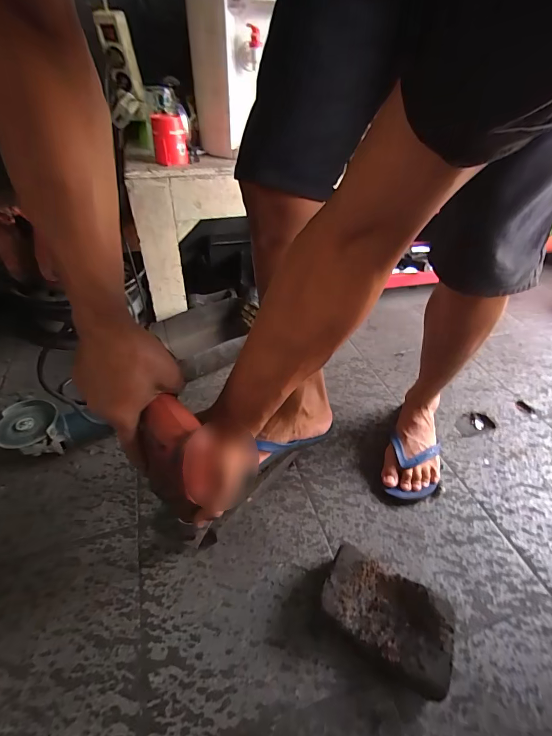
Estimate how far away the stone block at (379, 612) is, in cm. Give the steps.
Edge pixels: (326, 577), (452, 669)
Physical size: about 21.8 cm
Apparent size = sqrt((452 - 326)^2 + (669 - 577)^2) = 156 px
Focal length: about 350 px
Depth = focal length * physical size / apparent size = 350 * 21.8 / 156 = 48.9 cm
